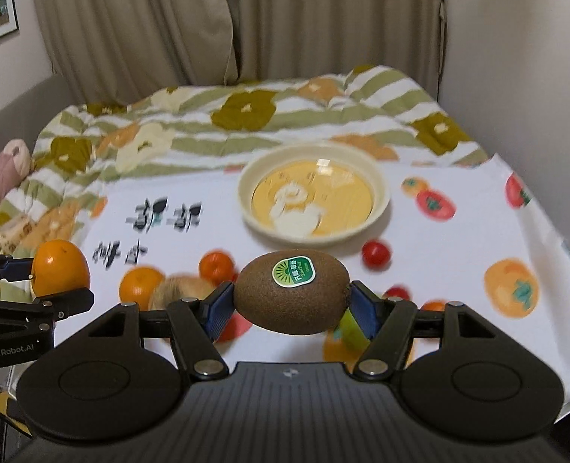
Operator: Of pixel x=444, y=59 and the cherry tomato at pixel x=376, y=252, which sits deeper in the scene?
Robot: pixel x=444, y=59
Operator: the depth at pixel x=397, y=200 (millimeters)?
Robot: 362
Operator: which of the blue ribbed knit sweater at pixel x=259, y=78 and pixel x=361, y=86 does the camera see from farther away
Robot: can't see any blue ribbed knit sweater
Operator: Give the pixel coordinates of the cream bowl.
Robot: x=379, y=184
